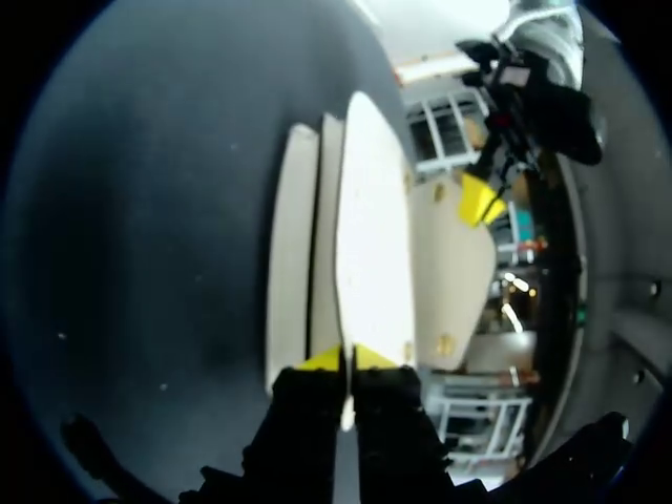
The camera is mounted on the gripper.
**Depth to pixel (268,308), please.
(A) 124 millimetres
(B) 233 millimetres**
A

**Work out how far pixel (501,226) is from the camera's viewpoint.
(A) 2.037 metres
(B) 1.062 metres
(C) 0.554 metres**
A

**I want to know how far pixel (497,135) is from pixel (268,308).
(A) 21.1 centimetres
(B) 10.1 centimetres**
A

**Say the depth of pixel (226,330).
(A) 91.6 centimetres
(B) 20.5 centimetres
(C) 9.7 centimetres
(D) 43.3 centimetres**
C

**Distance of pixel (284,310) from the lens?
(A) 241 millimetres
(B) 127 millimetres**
B

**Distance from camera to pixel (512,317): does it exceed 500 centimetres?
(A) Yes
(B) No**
B

